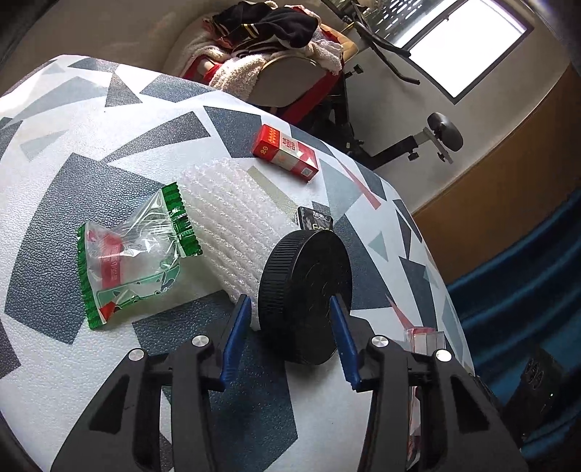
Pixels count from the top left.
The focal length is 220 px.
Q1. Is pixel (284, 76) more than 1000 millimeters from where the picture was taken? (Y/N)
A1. N.

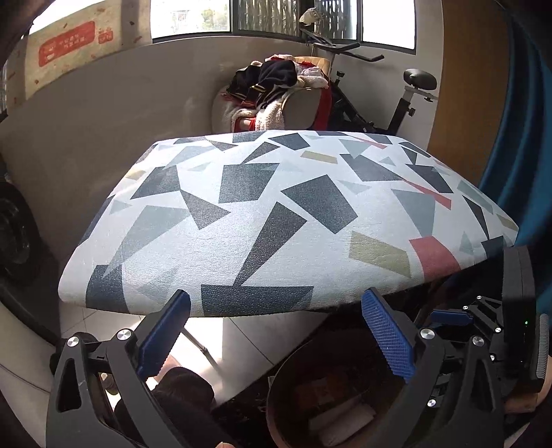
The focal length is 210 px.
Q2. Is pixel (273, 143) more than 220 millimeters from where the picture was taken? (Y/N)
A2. Y.

